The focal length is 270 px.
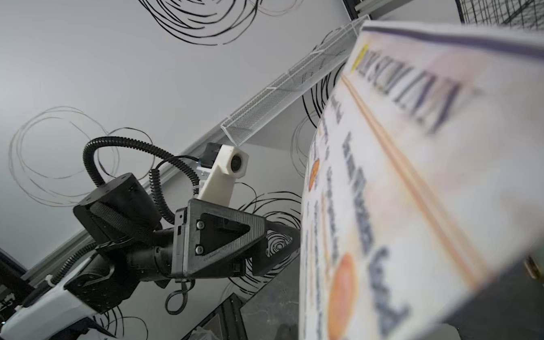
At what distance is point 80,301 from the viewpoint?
372 mm

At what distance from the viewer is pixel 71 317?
40.7 centimetres

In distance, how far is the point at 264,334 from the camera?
62.2 cm

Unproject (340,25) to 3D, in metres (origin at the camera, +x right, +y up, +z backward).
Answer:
(0.195, 0.373, -0.758)

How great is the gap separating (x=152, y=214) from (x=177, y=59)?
1.506 feet

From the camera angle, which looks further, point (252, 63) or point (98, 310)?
point (252, 63)

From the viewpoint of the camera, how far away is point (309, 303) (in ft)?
0.27

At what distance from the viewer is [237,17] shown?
2.261ft

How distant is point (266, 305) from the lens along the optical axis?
0.69 metres

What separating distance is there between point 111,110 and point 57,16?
0.19m

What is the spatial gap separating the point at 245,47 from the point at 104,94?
33.6 cm

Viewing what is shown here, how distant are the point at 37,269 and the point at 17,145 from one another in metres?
0.26

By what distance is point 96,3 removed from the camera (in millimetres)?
616

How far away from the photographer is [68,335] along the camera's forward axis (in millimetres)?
461

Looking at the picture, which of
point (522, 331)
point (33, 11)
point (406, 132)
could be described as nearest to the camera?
point (406, 132)

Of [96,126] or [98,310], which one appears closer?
[98,310]

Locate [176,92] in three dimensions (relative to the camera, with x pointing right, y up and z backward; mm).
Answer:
(-223, 170, -681)

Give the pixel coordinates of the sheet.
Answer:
(420,190)
